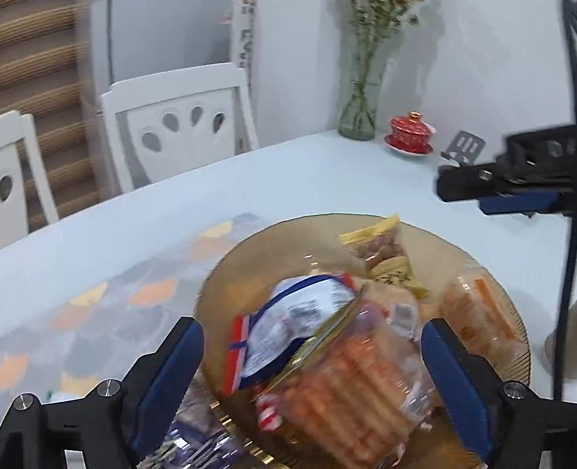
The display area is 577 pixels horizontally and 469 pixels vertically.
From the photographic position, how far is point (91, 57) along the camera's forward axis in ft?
2.56

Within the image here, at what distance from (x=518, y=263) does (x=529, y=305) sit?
92 mm

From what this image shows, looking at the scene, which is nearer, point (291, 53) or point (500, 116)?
point (500, 116)

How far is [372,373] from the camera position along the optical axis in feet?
0.51

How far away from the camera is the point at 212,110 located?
0.72 m

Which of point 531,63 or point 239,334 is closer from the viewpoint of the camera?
point 239,334

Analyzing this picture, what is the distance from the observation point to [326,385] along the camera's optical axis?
0.16m

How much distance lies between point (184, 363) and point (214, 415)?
0.13 m

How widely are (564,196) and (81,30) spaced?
140.9cm

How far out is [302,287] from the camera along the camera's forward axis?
0.729ft

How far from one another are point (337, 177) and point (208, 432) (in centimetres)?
49.7

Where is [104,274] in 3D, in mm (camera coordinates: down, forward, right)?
(49, 359, -227)

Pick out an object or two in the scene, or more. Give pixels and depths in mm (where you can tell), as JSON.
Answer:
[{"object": "white tabletop", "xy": [291, 174], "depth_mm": 594}, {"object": "ribbed amber glass plate", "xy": [440, 256]}]

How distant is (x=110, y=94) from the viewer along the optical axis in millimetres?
534

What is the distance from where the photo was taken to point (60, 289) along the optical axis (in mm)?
331

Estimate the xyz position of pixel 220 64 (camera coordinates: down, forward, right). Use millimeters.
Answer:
(-395, 686, -163)

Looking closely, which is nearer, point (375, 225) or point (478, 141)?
point (375, 225)

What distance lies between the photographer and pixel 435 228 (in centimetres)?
47.7
